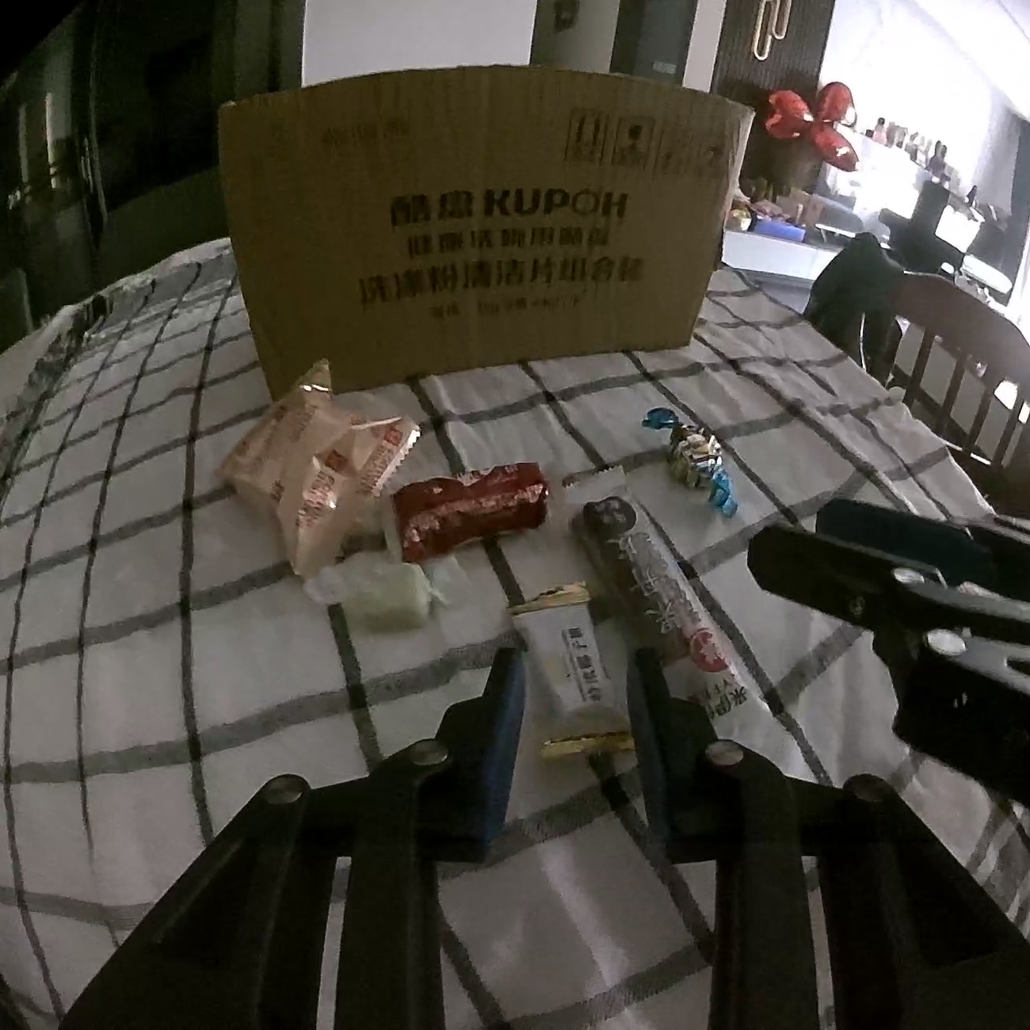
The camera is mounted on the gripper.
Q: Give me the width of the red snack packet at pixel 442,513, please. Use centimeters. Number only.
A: 2.2
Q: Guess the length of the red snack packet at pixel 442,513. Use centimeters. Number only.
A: 5.1
